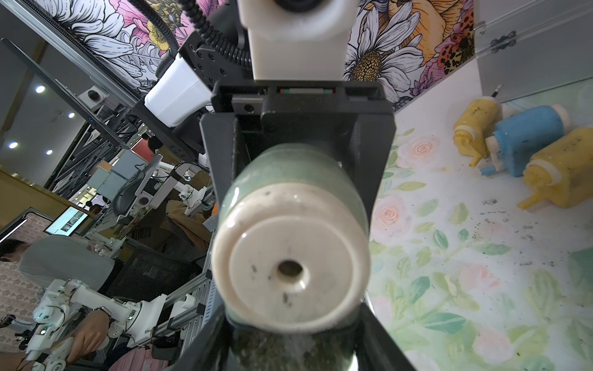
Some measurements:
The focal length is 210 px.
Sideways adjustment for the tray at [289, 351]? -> Roughly 1 millimeter to the left for the tray at [289, 351].
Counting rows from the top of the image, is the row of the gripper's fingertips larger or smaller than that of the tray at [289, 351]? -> The row number is smaller for the gripper's fingertips.
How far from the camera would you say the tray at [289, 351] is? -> Depth: 74 millimeters.
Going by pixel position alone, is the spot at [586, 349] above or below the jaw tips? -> The spot at [586, 349] appears below the jaw tips in the picture.
